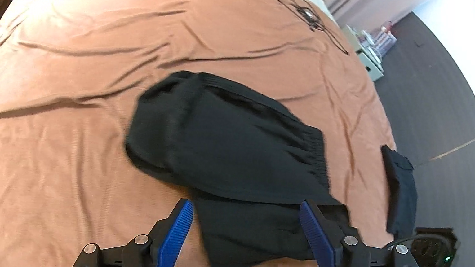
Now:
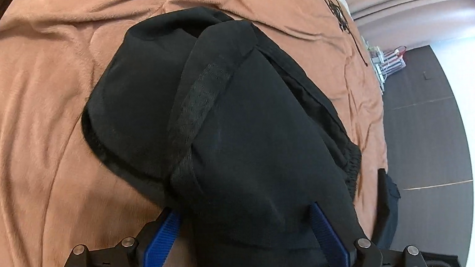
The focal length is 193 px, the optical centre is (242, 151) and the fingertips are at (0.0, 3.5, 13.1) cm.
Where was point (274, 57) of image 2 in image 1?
[224, 87]
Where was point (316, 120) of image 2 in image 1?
[267, 118]
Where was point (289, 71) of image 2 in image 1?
[239, 92]
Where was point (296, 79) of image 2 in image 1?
[245, 96]
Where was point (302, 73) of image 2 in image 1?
[250, 91]
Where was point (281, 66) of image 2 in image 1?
[232, 91]
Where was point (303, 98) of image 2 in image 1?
[253, 107]
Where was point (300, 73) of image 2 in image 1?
[248, 91]
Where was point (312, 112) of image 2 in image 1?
[265, 115]
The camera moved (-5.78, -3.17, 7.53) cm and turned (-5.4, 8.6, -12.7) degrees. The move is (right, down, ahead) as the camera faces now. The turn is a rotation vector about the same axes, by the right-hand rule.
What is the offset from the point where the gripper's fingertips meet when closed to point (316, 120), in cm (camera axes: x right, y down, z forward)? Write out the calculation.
Same point in image 1: (267, 118)
Lens distortion: small
Corrected for the turn = (267, 118) rotated by (5.4, -8.6, 12.7) degrees = (247, 103)
Shift in x = 247 − 316 = -69 px
Pixels from centre = 247 − 242 = 5 px
Depth = (focal length × move right − pixels from centre × move ahead) / shift = (193 × (-5.78) − 5 × 7.53) / (-69) = (-1115.54 − 37.65) / (-69) = -1153.19 / (-69) = 16.7 cm
Right of the camera ≈ 6.8 cm
Down from the camera ≈ -2.9 cm
From the fingertips = (right, down, depth) − fingertips = (6.8, -2.9, 16.7) − (0.0, 3.5, 13.1) = (6.8, -6.4, 3.6) cm
Would the fingertips close on that exact spot? no
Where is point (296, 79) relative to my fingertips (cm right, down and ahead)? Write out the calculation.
Same point in image 1: (245, 96)
Lens distortion: too large to triangulate
Depth ≈ 14.3 cm
Right of the camera ≈ 4.3 cm
Down from the camera ≈ -5.8 cm
From the fingertips = (right, down, depth) − fingertips = (4.3, -5.8, 14.3) − (0.0, 3.5, 13.1) = (4.3, -9.3, 1.2) cm
Would the fingertips close on that exact spot? no
